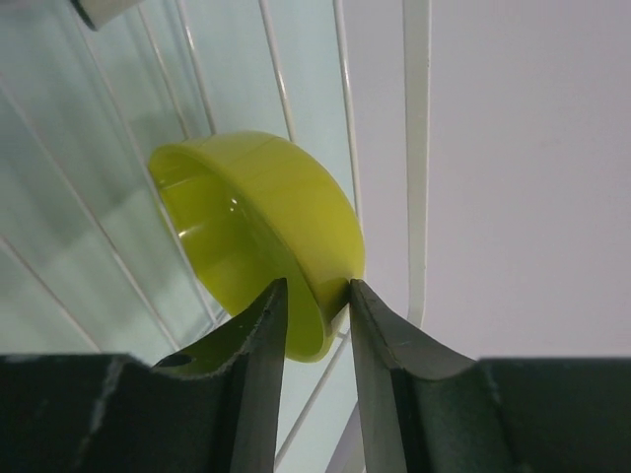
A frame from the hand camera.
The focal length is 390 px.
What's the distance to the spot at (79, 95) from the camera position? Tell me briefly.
From the lens, the spot at (79, 95) is about 15.0 cm away.

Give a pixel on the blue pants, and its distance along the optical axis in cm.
I can't see the blue pants here.

